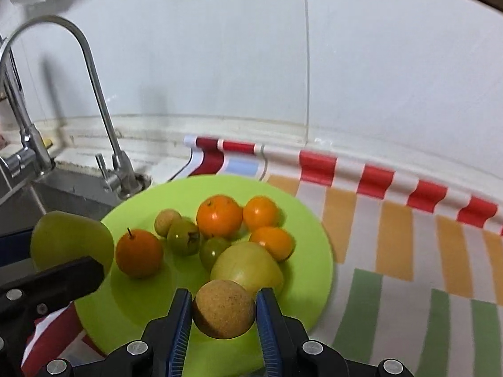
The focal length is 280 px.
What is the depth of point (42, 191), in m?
0.42
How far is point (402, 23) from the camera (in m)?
0.16
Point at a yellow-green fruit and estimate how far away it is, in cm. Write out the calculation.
Location: (247, 268)
Edges: (219, 255), (284, 281)
Apparent size = √((284 - 219)² + (281 - 255)²) = 70 px
Physical size ≈ 4.6 cm
Distance from the camera = focal length · physical size / apparent size = 280 · 4.6 / 70 = 18.4 cm
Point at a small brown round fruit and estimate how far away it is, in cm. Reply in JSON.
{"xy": [225, 308], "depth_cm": 11.0}
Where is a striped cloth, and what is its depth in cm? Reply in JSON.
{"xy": [443, 295], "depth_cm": 17.5}
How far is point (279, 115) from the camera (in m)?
0.30
